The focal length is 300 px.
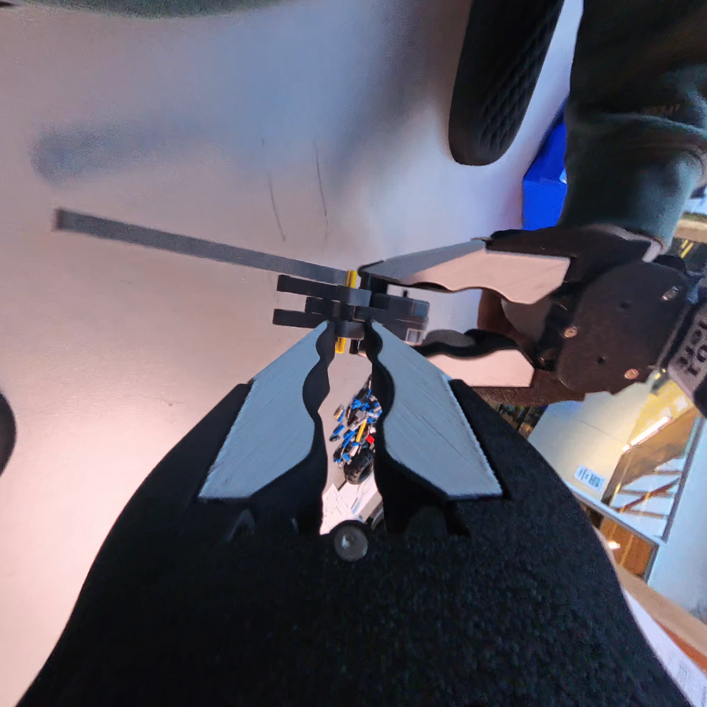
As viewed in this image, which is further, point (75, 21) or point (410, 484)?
point (75, 21)

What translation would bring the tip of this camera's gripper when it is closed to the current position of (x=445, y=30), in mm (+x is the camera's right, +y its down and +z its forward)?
(63, -209, 53)

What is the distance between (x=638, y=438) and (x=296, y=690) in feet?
17.794

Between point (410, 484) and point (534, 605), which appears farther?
point (410, 484)

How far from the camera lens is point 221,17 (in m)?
0.121

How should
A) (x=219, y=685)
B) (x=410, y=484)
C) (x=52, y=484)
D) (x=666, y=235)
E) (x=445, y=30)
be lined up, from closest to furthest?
(x=219, y=685)
(x=410, y=484)
(x=52, y=484)
(x=666, y=235)
(x=445, y=30)

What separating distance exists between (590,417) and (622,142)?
5.024 meters

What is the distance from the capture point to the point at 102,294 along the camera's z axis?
5.29 inches

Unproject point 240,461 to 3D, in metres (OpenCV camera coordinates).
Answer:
(-0.027, 0.025, 0.070)

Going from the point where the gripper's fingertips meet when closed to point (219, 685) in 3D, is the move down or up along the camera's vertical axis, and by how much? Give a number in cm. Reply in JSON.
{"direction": "down", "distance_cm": 5.7}

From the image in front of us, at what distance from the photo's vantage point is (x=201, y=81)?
126 millimetres

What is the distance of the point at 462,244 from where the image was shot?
148mm

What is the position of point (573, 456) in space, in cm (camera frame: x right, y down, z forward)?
(278.4, 130.7, 375.4)

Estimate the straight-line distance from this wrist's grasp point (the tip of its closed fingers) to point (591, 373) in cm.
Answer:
13.2

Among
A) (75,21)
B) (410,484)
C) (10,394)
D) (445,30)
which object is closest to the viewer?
(410,484)

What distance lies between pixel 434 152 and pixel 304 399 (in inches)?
10.46

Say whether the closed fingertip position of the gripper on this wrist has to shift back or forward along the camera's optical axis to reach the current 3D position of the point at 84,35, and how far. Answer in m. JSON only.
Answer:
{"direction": "back", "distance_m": 0.053}

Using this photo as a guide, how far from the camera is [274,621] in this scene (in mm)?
43

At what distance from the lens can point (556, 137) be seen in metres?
0.404

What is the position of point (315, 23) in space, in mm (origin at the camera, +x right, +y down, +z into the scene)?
(-19, -163, 147)

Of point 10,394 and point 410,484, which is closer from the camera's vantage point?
point 410,484

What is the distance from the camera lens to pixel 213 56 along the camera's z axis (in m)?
0.125

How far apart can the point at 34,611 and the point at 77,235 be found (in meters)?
0.227

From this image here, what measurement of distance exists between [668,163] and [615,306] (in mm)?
105

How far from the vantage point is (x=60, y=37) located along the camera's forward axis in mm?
96

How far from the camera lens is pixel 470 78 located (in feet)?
0.751

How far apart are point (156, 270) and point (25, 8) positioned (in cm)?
8.5
